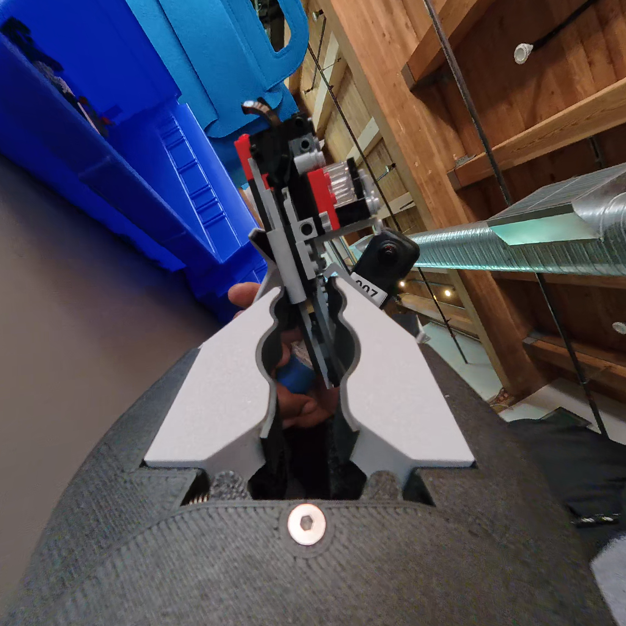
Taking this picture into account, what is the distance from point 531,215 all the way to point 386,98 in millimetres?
2520

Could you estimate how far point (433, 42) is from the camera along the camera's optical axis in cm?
290.4

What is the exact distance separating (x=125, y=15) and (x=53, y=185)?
0.935 ft

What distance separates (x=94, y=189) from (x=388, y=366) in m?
0.21

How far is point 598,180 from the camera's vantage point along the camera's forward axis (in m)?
1.74

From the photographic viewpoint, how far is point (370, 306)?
0.372 feet

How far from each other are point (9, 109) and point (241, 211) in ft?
0.65

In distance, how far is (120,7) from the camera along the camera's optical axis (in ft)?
1.07

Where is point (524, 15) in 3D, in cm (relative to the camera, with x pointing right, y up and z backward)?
(159.8, 224.7, -240.6)

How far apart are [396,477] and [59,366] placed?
143 millimetres

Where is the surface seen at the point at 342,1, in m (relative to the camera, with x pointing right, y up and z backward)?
(0.312, 3.313, -3.344)

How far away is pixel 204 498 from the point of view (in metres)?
0.06

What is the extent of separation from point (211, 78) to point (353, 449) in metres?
0.59

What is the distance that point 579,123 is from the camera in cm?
215.9

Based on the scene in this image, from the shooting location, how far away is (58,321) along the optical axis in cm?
14.2

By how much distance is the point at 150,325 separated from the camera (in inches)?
8.61

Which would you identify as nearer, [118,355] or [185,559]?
[185,559]

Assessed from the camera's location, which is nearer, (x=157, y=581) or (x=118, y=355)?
(x=157, y=581)

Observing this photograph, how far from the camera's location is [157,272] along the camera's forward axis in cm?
28.4

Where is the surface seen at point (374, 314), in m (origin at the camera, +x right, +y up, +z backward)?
(0.022, -0.001, -0.109)
